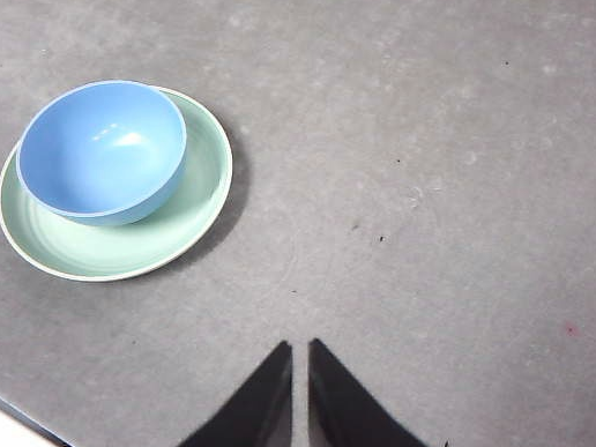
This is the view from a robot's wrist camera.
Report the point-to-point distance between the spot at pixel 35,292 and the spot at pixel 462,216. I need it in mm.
about 363 millimetres
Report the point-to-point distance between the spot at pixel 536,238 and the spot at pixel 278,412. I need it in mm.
about 403 millimetres
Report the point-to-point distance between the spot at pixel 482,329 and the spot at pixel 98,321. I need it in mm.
about 301 millimetres
